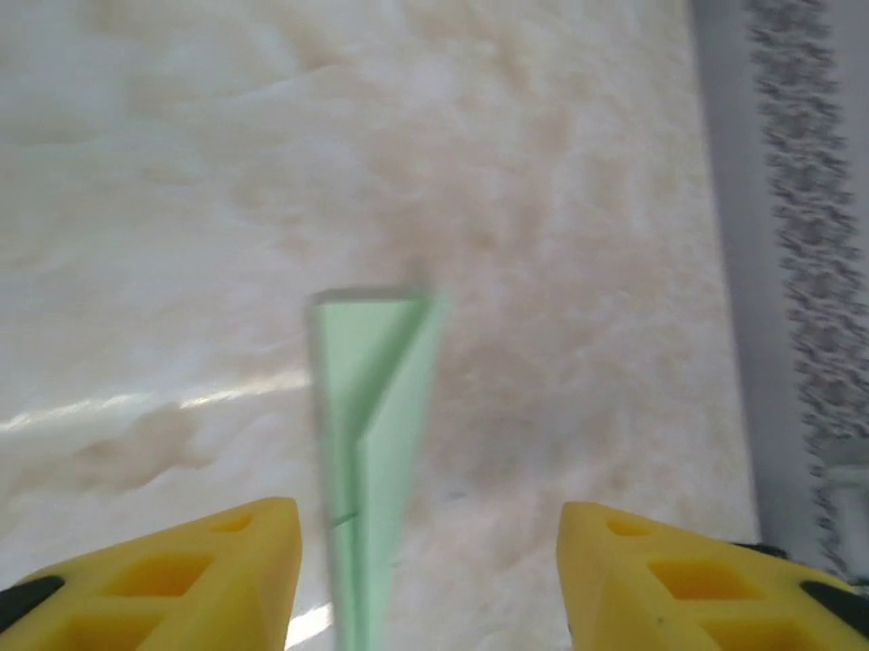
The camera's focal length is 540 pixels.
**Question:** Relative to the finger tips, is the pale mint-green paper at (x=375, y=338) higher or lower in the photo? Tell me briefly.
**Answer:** The pale mint-green paper at (x=375, y=338) is higher in the photo.

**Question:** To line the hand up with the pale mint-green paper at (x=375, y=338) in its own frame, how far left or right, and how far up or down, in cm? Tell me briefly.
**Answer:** You'd move 2.7 centimetres to the left and 4.9 centimetres down.

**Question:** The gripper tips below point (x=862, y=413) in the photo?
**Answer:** Yes.

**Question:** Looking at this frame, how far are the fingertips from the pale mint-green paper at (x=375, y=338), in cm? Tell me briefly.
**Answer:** 17.8 centimetres away.

